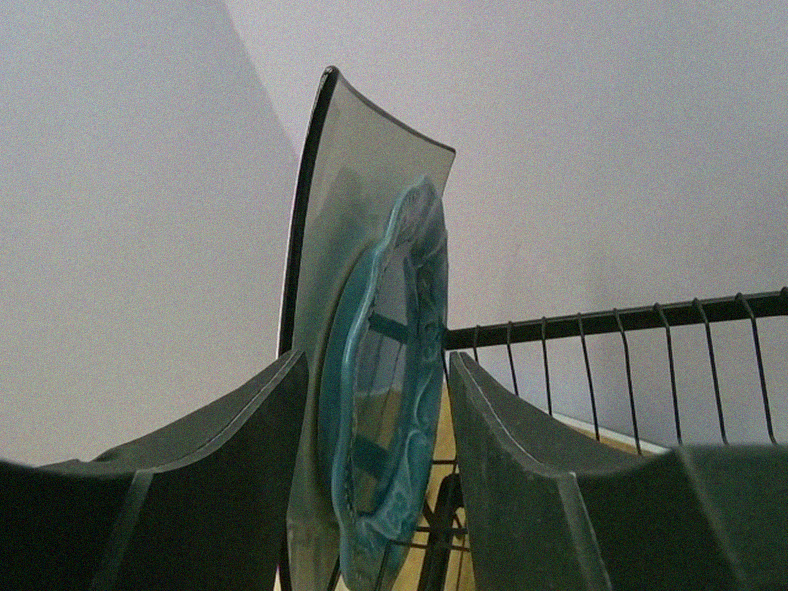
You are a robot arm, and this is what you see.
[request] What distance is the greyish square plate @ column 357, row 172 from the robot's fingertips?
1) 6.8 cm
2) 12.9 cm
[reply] 1
